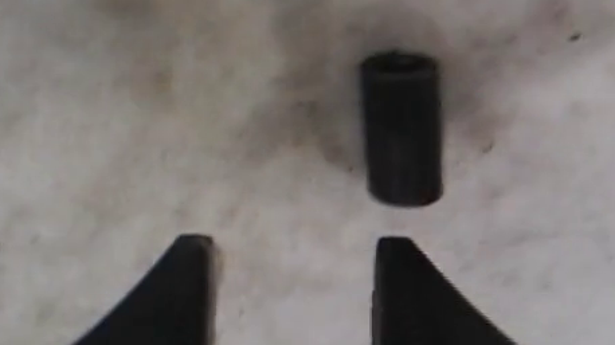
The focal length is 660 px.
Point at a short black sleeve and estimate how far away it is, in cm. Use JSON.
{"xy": [402, 126], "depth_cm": 14.6}
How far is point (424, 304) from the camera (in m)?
0.095
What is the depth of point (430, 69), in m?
0.142
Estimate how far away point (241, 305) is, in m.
0.168
